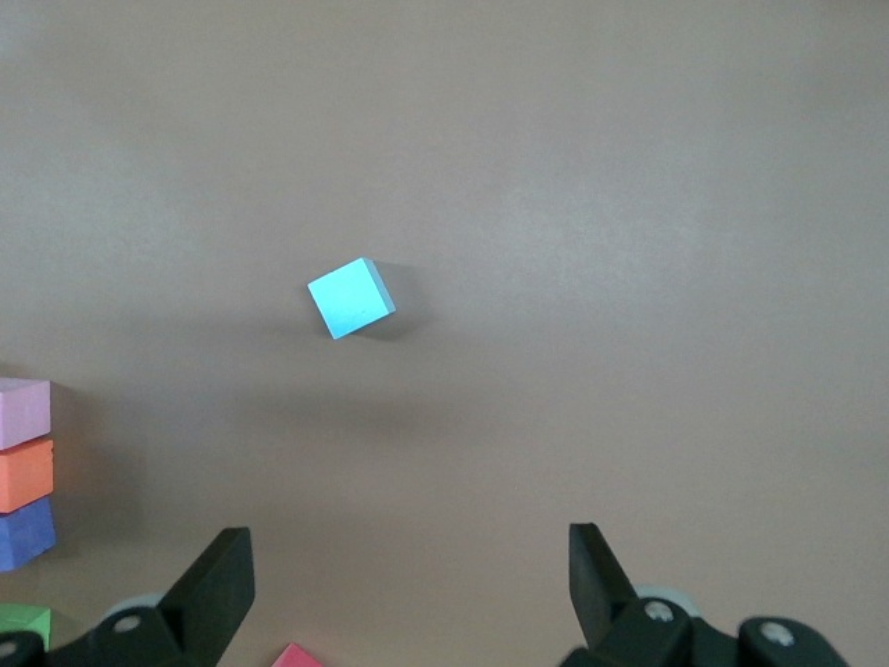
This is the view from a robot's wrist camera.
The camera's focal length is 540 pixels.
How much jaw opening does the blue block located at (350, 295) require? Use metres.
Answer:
Approx. 0.064 m.
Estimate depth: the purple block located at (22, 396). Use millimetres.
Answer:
Approx. 563 mm.
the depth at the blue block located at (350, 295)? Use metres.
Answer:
Approx. 0.506 m.
